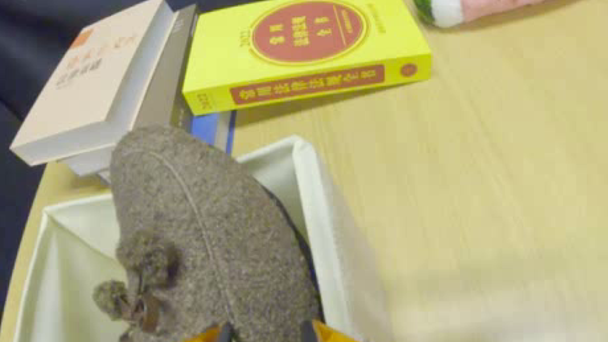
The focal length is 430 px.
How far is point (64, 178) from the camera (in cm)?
56.3
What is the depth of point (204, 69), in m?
0.467
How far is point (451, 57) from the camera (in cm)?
45.2
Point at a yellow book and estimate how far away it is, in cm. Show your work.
Position in the image: (331, 41)
Edges: (187, 64), (419, 28)
Span in the image = √((419 − 187)² + (64 − 28)²) = 235 px
Actual span ≈ 26.8 cm
Distance = focal length × actual span / span in the image = 430 × 26.8 / 235 = 49.0 cm
